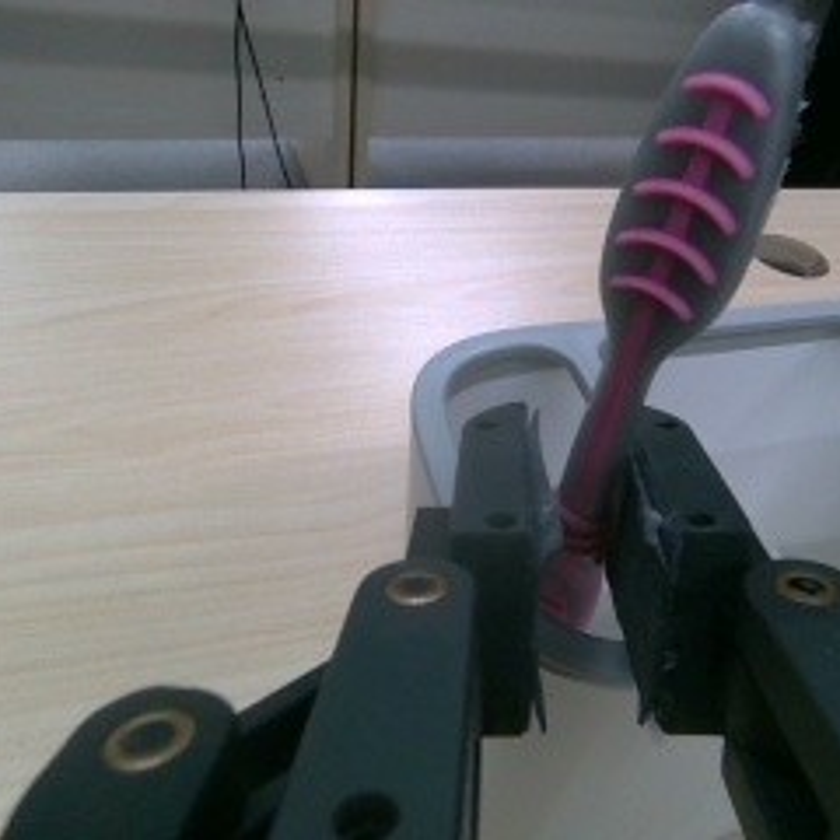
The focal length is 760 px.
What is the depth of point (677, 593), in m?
0.076
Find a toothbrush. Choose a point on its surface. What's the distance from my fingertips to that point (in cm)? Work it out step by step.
Where the fingertips would meet: pixel (562, 470), depth: about 11.4 cm
Toothbrush: pixel (694, 201), depth: about 7.4 cm
Ahead = object depth - fingertip depth = 7.4 - 11.4 = -4.0 cm
Right of the fingertips: about 1.0 cm
Down from the fingertips: about -2.9 cm
Distance = sqrt(ahead^2 + right^2 + down^2) = sqrt((-4.0)^2 + 1.0^2 + (-2.9)^2) = 5.0 cm
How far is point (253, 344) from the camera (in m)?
0.313
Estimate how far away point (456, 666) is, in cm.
6.1
